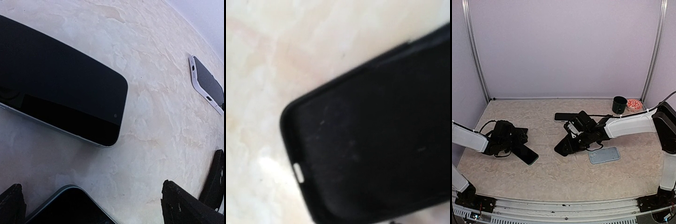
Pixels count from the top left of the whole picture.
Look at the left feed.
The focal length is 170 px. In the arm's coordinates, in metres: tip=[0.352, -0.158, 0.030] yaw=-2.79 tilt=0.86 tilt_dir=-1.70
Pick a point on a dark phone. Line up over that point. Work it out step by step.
Dark phone: at (69, 207)
Spot straight below the gripper: (78, 188)
Error right in the image: about -0.006 m
Error up in the image: about -0.015 m
Image right, in the arm's axes = (cos(yaw), sin(yaw)) = (cos(-2.79), sin(-2.79)) = (-0.939, -0.344)
Image up, in the arm's axes = (-sin(yaw), cos(yaw)) = (0.344, -0.939)
Move = error right * image right + error up * image up = -0.006 * (-0.939, -0.344) + (-0.015) * (0.344, -0.939) = (0.000, 0.016) m
Target = tip + move = (0.352, -0.158) + (0.000, 0.016) = (0.352, -0.142) m
Distance to move = sqrt(0.000^2 + 0.016^2) = 0.016 m
Lined up before moving (within 0.02 m)? 0.016 < 0.02, so yes
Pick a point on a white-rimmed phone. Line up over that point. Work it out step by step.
White-rimmed phone: at (207, 84)
Spot straight below the gripper: (78, 188)
Error right in the image: about 0.251 m
Error up in the image: about 0.137 m
Image right, in the arm's axes = (cos(yaw), sin(yaw)) = (cos(-2.79), sin(-2.79)) = (-0.939, -0.344)
Image up, in the arm's axes = (-sin(yaw), cos(yaw)) = (0.344, -0.939)
Move = error right * image right + error up * image up = 0.251 * (-0.939, -0.344) + 0.137 * (0.344, -0.939) = (-0.189, -0.215) m
Target = tip + move = (0.352, -0.158) + (-0.189, -0.215) = (0.163, -0.373) m
Distance to move = sqrt((-0.189)^2 + (-0.215)^2) = 0.286 m
Lined up before moving (within 0.02 m)? 0.286 >= 0.02, so no
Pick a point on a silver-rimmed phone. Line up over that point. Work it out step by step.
Silver-rimmed phone: at (39, 80)
Spot straight below the gripper: (78, 188)
Error right in the image: about -0.033 m
Error up in the image: about 0.077 m
Image right, in the arm's axes = (cos(yaw), sin(yaw)) = (cos(-2.79), sin(-2.79)) = (-0.939, -0.344)
Image up, in the arm's axes = (-sin(yaw), cos(yaw)) = (0.344, -0.939)
Move = error right * image right + error up * image up = -0.033 * (-0.939, -0.344) + 0.077 * (0.344, -0.939) = (0.057, -0.061) m
Target = tip + move = (0.352, -0.158) + (0.057, -0.061) = (0.409, -0.219) m
Distance to move = sqrt(0.057^2 + (-0.061)^2) = 0.083 m
Lined up before moving (within 0.02 m)? 0.083 >= 0.02, so no
